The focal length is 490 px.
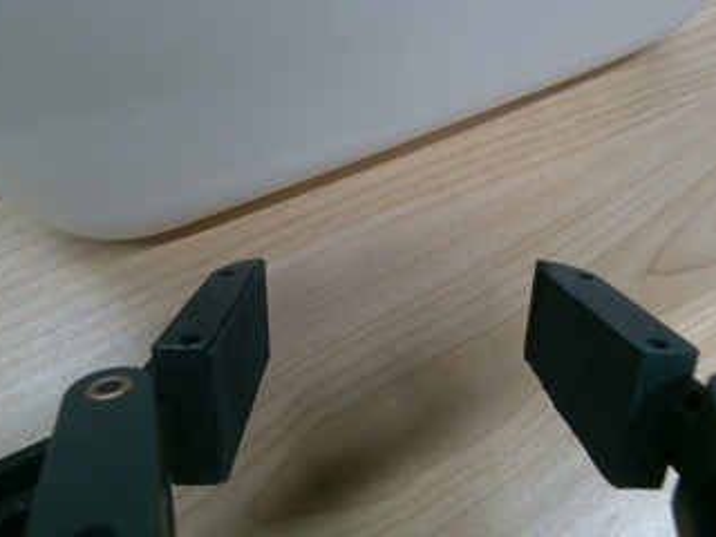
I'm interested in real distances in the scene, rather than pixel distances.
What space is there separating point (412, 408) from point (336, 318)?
1.20 inches

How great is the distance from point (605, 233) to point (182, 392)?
0.13 meters

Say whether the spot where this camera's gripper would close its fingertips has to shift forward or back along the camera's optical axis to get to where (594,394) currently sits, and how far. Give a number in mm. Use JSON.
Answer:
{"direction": "back", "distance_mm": 34}

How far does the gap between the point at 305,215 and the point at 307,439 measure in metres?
0.06

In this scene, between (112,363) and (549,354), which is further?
(112,363)

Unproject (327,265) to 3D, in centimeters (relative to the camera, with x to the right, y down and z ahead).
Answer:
(-0.9, -0.1, 13.8)

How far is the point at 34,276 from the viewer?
12.7cm

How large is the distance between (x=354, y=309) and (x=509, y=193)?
0.06m

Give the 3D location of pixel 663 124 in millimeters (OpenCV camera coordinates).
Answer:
(110, -52, 176)

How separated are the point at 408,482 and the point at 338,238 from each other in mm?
68

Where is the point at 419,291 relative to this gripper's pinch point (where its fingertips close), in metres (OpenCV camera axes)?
(0.009, -0.001, 0.024)

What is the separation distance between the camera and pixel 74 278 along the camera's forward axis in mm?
128

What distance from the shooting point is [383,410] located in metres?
0.12

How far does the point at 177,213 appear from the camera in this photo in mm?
123

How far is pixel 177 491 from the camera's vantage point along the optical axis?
0.11m

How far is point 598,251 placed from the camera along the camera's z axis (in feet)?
0.49

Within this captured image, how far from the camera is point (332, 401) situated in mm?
122

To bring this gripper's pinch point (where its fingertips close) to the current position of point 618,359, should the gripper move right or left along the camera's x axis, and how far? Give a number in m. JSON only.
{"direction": "right", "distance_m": 0.032}

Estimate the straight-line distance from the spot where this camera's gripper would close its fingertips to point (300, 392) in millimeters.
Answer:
34

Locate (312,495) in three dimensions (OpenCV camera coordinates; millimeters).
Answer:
(-11, 52, 112)

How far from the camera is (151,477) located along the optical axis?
0.05m

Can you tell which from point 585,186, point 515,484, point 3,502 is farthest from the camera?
point 585,186

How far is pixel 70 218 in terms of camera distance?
11.2cm

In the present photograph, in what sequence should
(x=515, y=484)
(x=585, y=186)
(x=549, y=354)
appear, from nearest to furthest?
(x=549, y=354) < (x=515, y=484) < (x=585, y=186)

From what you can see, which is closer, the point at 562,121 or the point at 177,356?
the point at 177,356
